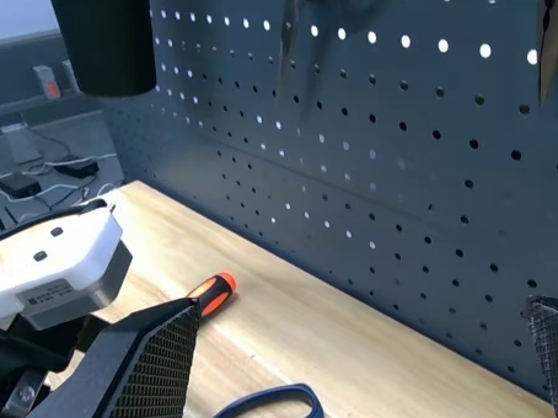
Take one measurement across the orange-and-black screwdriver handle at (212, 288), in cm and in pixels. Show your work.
True size ≈ 2.6 cm
Endpoints: (206, 280), (223, 304)
Size in the image = sqrt((223 - 206)^2 + (304 - 280)^2) = 29 px
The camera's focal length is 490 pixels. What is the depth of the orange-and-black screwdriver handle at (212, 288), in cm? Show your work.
Depth = focal length * true size / size in the image = 490 * 2.6 / 29 = 43.9 cm
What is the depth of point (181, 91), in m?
0.500
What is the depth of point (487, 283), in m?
0.339
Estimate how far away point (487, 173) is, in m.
0.294
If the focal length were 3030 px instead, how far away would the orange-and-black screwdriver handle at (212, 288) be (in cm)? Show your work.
Depth = focal length * true size / size in the image = 3030 * 2.6 / 29 = 271.7 cm
